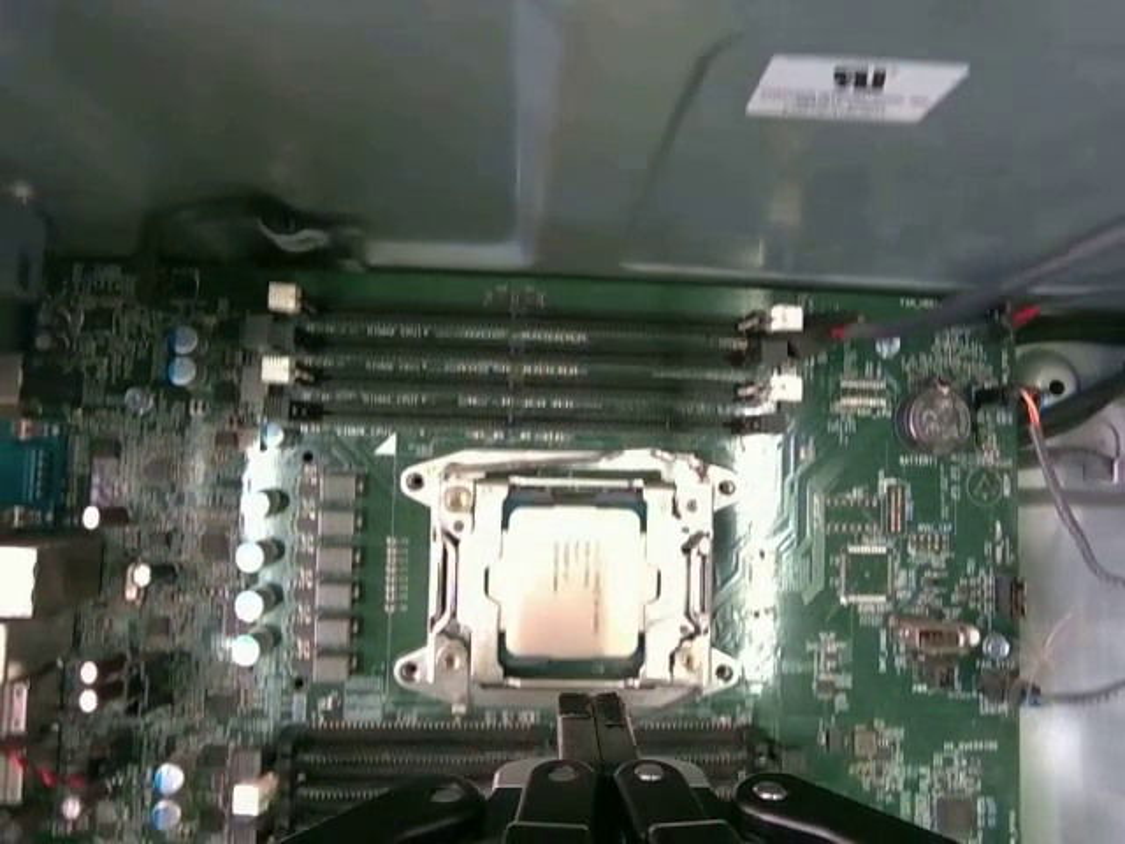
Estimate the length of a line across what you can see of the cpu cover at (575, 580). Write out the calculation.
Real size ≈ 8.4 cm
Opposite edges: (428, 580), (712, 580)
Size in pixels = 712 - 428 = 284 px
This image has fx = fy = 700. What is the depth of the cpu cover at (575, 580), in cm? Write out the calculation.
Distance from the camera = focal length × real size / size in pixels = 700 × 8.4 / 284 = 20.7 cm
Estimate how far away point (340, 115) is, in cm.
12.8
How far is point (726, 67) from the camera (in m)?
0.11
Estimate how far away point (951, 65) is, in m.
0.10
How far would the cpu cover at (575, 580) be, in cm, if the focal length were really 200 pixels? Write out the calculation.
Distance from the camera = focal length × real size / size in pixels = 200 × 8.4 / 284 = 5.9 cm
